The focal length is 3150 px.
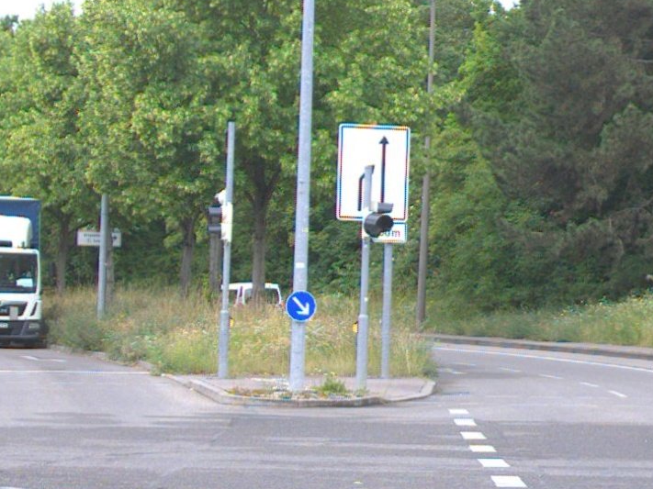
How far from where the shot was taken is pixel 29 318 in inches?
3036

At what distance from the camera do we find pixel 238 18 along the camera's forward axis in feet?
207

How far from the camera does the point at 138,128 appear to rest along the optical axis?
71.4 metres

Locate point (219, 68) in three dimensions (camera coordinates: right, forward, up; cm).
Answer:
(-210, 6193, 342)

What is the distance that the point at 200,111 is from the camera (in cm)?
6058

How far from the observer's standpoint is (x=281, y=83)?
61033mm

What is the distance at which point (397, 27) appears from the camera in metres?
62.8

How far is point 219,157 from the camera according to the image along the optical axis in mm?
61935

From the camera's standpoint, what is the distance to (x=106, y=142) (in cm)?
7692

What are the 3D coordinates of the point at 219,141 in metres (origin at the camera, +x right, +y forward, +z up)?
(-2.09, 61.57, 1.99)

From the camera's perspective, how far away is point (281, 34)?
207ft

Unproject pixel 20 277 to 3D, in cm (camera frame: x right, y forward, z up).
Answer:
(-748, 7744, -80)
